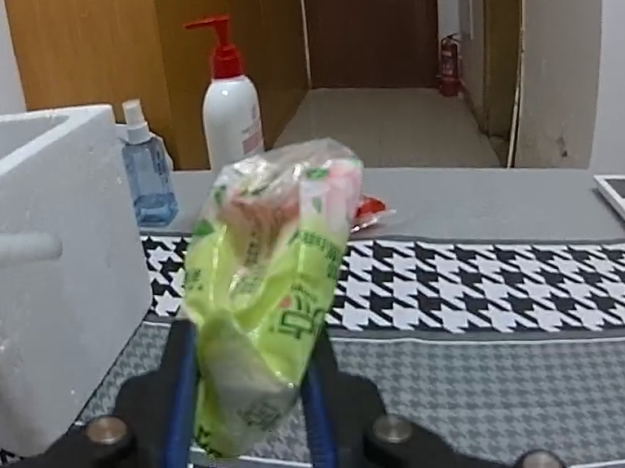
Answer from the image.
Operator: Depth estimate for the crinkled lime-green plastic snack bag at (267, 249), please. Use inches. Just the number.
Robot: 4.7
